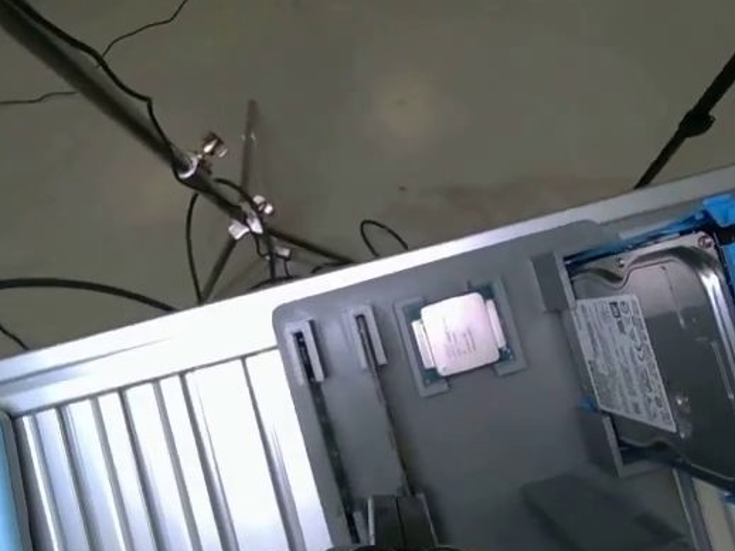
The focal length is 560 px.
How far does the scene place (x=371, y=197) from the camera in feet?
4.014

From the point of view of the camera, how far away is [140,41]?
1.251 m

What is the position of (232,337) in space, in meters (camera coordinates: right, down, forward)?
(-0.083, 0.039, 0.341)

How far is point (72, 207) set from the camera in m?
1.208

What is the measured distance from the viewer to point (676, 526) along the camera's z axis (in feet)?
1.071

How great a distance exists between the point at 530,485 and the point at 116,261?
1.092 meters

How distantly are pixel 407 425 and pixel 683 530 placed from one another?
17.6cm

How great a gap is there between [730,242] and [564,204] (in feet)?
3.602

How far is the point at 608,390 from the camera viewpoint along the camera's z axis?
291 millimetres

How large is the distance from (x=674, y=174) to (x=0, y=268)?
4.860 feet

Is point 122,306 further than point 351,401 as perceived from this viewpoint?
Yes

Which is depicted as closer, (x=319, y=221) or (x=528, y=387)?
(x=528, y=387)

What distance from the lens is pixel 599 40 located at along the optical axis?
4.210 feet

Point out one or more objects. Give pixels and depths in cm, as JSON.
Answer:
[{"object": "hard drive", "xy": [657, 367], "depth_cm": 23.6}, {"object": "processor chip", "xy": [463, 336], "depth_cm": 32.1}, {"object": "ram", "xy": [388, 425], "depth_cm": 32.6}, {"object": "grey parts tray", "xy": [520, 446], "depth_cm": 32.8}]

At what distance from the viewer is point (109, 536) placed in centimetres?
32.7

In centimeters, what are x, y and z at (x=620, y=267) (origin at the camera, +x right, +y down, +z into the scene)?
(11.3, -0.4, 25.1)

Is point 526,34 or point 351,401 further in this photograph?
point 526,34

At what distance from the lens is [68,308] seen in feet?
3.877
